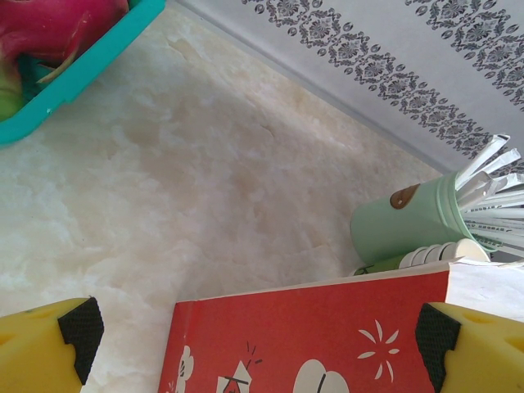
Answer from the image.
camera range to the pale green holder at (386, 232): 433 mm
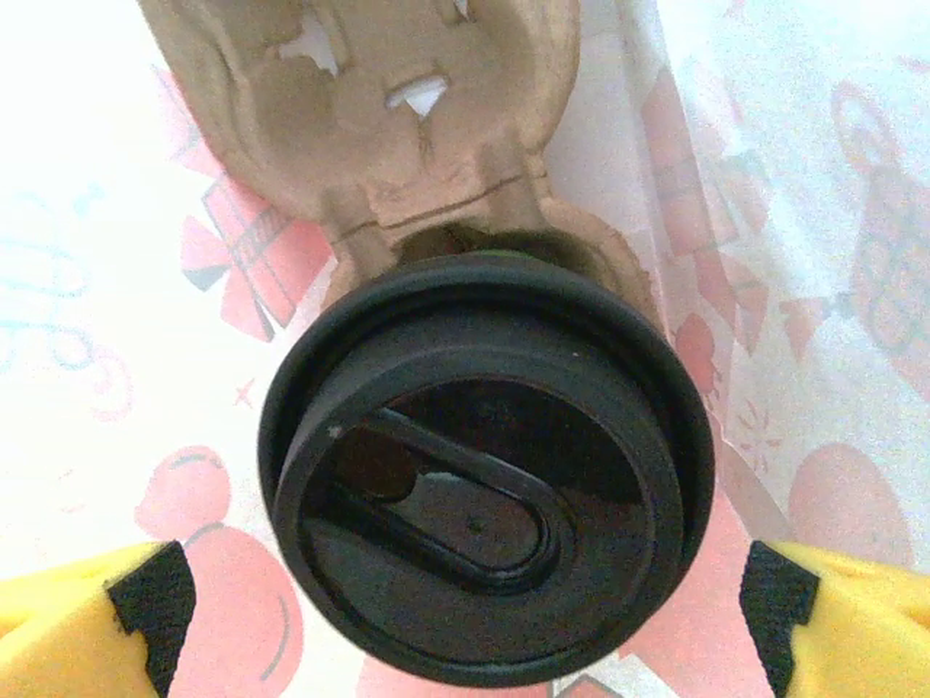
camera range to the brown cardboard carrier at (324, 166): 165 mm
